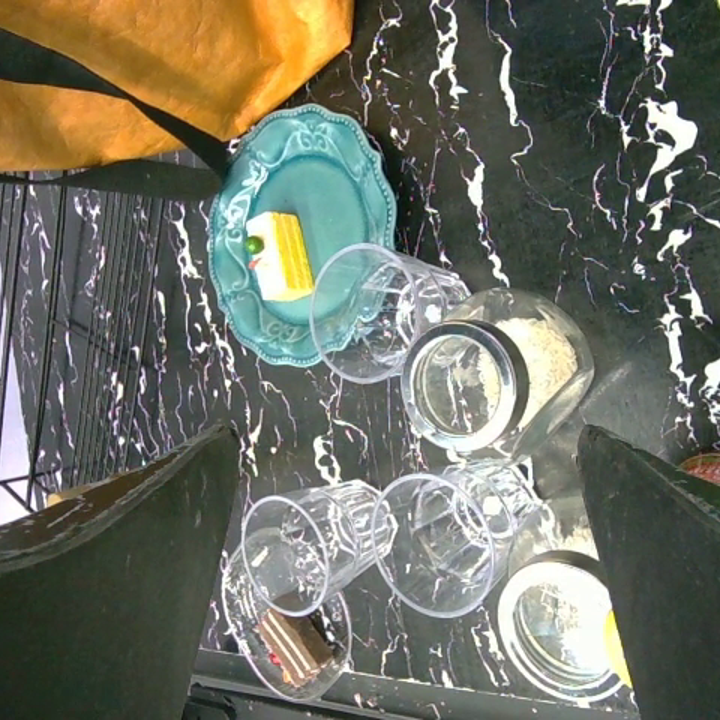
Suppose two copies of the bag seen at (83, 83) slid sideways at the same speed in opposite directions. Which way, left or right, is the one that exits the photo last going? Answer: Right
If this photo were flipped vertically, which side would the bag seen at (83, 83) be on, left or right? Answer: Left
